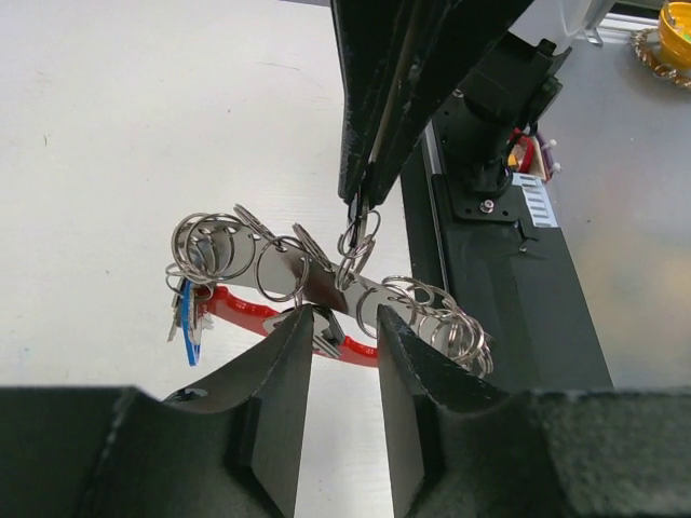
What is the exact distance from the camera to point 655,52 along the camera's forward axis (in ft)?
2.038

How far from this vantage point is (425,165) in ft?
1.525

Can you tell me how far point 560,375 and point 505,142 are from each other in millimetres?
232

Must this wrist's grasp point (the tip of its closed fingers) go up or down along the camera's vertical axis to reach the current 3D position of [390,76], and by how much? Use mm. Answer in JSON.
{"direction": "up", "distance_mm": 59}

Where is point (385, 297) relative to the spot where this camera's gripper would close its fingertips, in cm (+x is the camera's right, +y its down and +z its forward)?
(1.7, -0.5, 1.8)

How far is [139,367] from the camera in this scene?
310 mm

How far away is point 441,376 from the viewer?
8.5 centimetres

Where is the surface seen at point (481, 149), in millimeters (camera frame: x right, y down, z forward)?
(135, -118, 429)

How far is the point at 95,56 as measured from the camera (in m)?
0.458

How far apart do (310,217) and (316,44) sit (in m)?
0.265

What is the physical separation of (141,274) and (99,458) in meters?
0.348

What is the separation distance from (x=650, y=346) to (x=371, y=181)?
0.393 m

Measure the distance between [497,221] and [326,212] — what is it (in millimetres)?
172

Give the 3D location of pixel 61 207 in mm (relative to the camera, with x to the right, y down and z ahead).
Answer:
(-248, -50, 362)

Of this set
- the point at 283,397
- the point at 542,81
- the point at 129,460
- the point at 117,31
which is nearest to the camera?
the point at 129,460

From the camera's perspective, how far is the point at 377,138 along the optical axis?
0.359ft

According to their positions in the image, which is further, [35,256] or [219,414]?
[35,256]

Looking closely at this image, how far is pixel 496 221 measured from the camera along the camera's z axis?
16.79 inches

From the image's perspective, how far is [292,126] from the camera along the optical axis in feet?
1.489

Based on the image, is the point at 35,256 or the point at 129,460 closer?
the point at 129,460

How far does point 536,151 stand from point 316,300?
1.409ft

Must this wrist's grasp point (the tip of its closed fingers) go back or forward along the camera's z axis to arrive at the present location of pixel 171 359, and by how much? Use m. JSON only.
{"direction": "forward", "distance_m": 0.167}

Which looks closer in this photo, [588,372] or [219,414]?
[219,414]

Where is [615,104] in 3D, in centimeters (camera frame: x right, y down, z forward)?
(36.2, -21.8, 56.6)

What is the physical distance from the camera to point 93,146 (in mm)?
400

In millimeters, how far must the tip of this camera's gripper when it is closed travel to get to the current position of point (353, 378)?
196

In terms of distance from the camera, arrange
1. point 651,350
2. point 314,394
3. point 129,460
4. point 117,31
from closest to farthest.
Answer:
1. point 129,460
2. point 314,394
3. point 651,350
4. point 117,31
